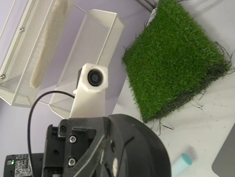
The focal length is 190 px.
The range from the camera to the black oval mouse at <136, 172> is 10.0 cm.
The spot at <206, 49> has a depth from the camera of 45.4 cm.
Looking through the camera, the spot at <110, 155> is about 13.5 cm away.
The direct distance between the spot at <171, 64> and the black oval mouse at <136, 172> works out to 47.2 cm.
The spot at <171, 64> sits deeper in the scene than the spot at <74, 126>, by 34.4 cm.
